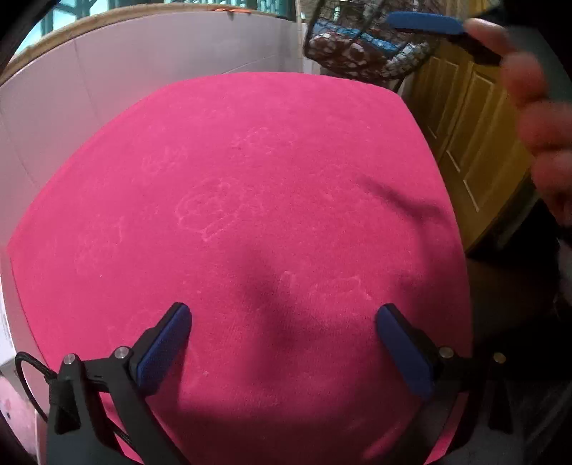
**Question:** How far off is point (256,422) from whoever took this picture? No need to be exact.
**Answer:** 8 centimetres.

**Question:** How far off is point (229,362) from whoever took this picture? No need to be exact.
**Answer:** 9 centimetres.

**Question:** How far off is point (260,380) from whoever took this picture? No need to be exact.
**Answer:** 9 centimetres.

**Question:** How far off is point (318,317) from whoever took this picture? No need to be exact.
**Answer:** 11 centimetres.

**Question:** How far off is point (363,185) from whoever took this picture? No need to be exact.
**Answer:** 17 centimetres.

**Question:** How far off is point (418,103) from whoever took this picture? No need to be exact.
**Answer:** 136 centimetres.

